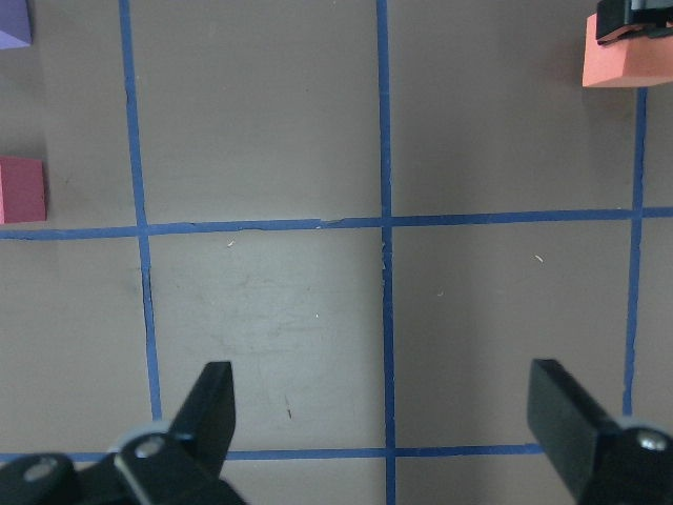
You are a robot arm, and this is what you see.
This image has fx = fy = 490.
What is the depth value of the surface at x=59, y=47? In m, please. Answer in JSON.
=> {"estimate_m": 0.465}
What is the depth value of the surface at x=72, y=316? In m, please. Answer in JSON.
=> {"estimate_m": 0.499}
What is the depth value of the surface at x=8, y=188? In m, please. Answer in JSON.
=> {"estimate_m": 0.436}
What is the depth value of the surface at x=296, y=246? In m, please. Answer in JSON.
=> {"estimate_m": 0.485}
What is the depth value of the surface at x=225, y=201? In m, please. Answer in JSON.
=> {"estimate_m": 0.481}
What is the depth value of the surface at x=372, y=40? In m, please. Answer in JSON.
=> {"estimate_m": 0.458}
